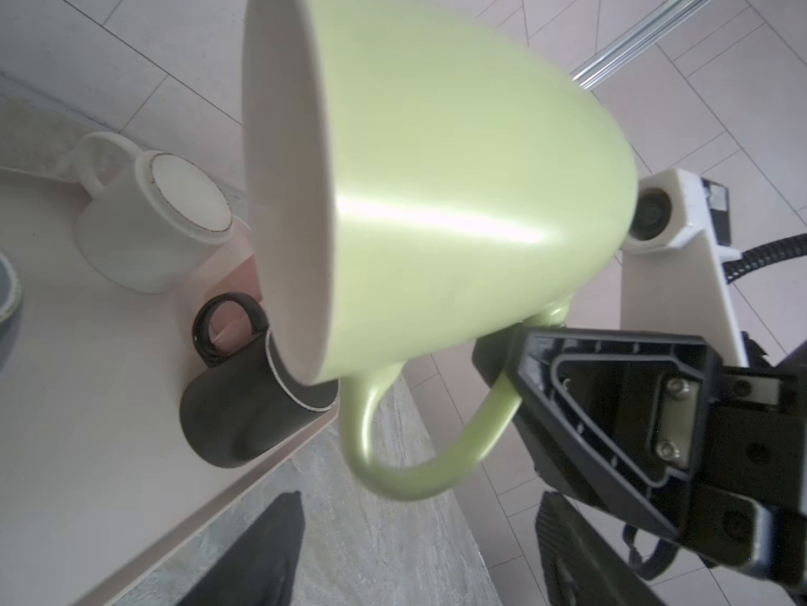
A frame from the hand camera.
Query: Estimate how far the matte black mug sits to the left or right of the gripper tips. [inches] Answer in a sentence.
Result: Seen from the wrist camera, the matte black mug is offset from the fingertips by 4.9 in to the left.
